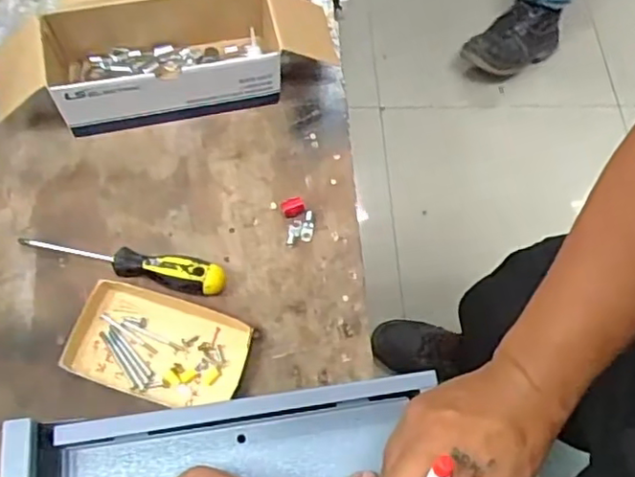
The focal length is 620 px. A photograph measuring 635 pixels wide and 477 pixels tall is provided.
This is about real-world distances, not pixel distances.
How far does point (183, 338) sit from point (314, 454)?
179 mm

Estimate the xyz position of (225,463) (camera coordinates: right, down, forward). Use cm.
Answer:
(-6.7, 16.3, 45.4)

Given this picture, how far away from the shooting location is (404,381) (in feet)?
1.50

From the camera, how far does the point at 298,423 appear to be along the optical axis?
0.46 m

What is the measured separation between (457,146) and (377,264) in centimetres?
35.6

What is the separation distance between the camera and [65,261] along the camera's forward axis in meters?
0.59

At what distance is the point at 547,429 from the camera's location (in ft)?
1.23

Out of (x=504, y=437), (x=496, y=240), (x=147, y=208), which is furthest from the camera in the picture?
(x=496, y=240)

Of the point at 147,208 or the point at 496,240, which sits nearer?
the point at 147,208

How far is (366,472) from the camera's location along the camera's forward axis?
0.45 m

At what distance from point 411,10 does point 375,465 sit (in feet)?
4.97

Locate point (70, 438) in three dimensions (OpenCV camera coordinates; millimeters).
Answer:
(-173, 140, 439)

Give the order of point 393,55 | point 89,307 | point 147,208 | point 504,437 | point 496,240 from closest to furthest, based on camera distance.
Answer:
point 504,437 < point 89,307 < point 147,208 < point 496,240 < point 393,55

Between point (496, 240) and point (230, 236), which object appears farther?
point (496, 240)

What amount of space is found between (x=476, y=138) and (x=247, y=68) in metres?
0.95

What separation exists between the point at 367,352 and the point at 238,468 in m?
0.17

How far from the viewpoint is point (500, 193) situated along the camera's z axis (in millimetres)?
1397

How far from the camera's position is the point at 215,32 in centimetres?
68.8

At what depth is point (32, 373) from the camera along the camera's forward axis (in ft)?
1.84

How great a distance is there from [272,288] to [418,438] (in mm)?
256

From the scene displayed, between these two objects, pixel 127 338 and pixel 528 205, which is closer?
pixel 127 338

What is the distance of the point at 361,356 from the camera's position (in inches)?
22.35

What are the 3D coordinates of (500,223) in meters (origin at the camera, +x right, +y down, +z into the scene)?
(0.401, -0.033, 1.364)
